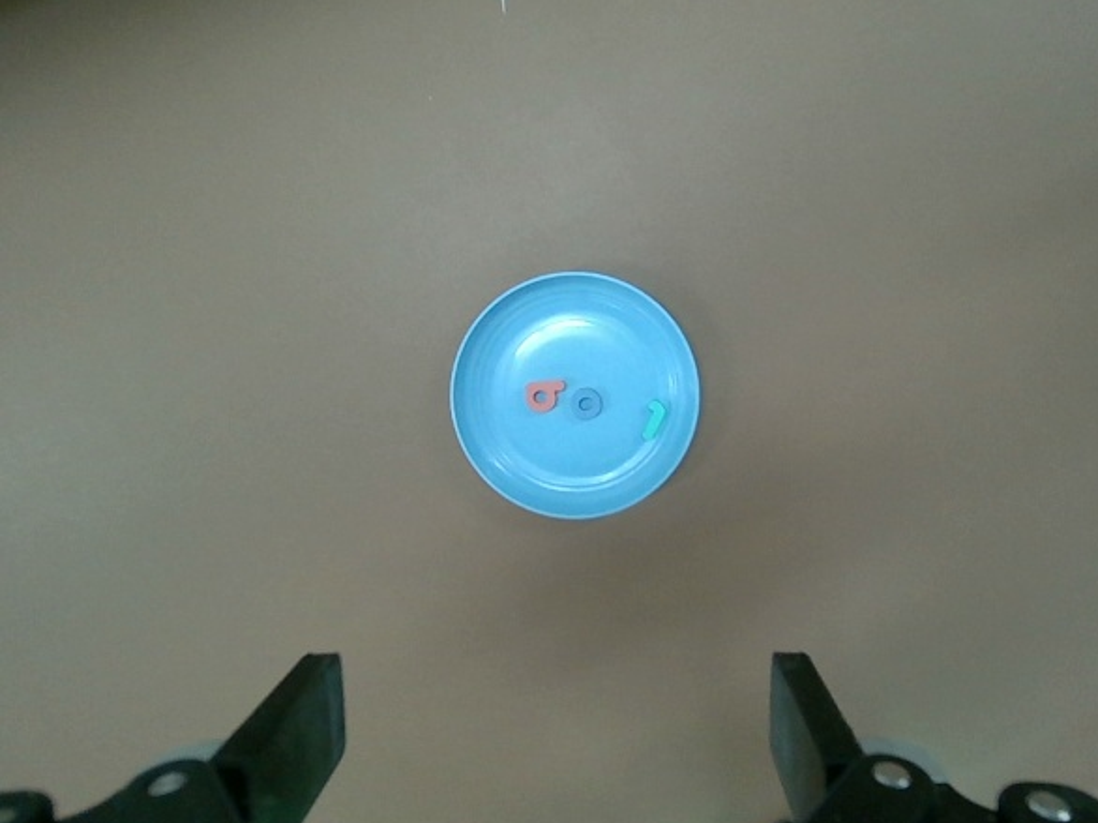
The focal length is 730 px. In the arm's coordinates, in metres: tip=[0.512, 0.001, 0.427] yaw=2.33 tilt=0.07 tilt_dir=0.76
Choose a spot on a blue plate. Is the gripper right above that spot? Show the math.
Blue plate: pixel (576, 377)
Where the gripper would land: (592, 386)
Gap right in the picture ≈ -0.012 m
Gap up in the picture ≈ 0.007 m
Picture right, in the arm's axes = (cos(yaw), sin(yaw)) = (cos(2.33), sin(2.33)) = (-0.688, 0.725)
Picture up, in the arm's axes = (-sin(yaw), cos(yaw)) = (-0.725, -0.688)
Move = gap right × picture right + gap up × picture up = -0.012 × (-0.688, 0.725) + 0.007 × (-0.725, -0.688) = (0.003, -0.014) m
New position = tip + move = (0.512, 0.001) + (0.003, -0.014) = (0.515, -0.013) m
Length of the move = √(0.003² + (-0.014)²) = 0.014 m
Lined up (within 0.02 m)? 0.014 < 0.02, so yes
